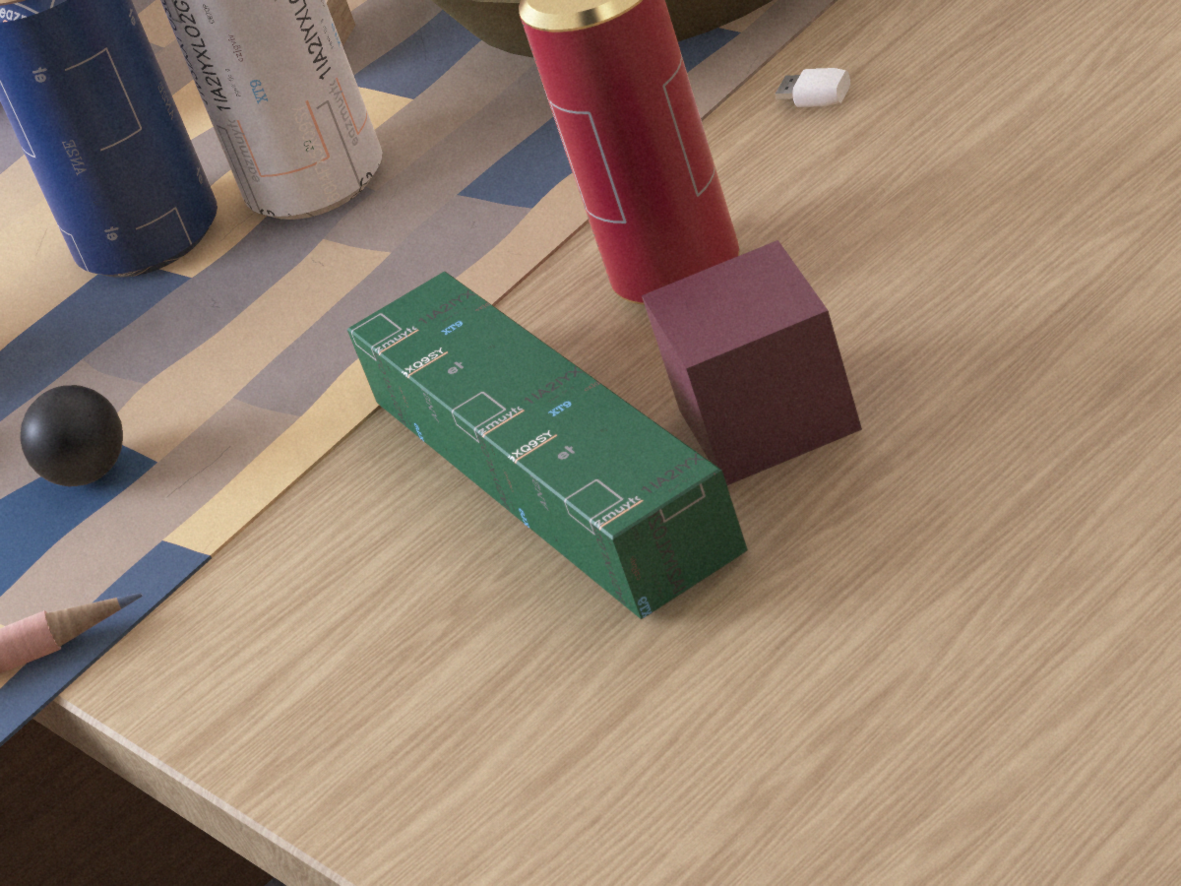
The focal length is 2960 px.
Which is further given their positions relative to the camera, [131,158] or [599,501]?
[131,158]

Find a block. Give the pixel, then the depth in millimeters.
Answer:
(753, 361), 1031 millimeters

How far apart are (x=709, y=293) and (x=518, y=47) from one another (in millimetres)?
317

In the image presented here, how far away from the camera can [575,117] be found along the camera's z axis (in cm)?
110.6

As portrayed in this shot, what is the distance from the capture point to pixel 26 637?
1.08 m

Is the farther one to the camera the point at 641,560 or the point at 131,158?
the point at 131,158

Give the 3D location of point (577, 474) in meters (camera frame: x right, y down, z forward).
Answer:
(-0.005, 0.011, 1.019)

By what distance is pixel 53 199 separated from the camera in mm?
1269

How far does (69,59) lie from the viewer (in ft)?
4.00

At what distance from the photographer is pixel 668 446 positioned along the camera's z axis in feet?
3.34

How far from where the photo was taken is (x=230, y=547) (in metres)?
1.11

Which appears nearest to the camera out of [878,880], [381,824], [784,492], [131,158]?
[878,880]

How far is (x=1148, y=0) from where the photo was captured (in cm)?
123.6

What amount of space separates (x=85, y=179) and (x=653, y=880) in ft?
1.58

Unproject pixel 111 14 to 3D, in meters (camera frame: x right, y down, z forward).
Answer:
(-0.198, -0.177, 1.225)

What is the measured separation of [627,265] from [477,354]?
0.08 meters

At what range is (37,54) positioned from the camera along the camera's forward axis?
3.988 feet

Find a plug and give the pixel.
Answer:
[815,88]

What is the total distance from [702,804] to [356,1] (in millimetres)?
622
